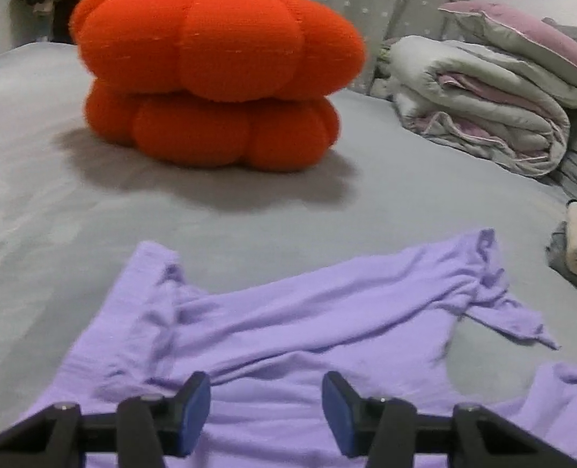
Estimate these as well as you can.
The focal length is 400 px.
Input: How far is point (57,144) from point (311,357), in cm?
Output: Best guess: 44.0 centimetres.
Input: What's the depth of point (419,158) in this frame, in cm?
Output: The camera is 79.9 centimetres from point (419,158).
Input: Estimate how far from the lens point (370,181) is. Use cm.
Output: That's 57.9 centimetres.
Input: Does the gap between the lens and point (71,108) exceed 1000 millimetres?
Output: No.
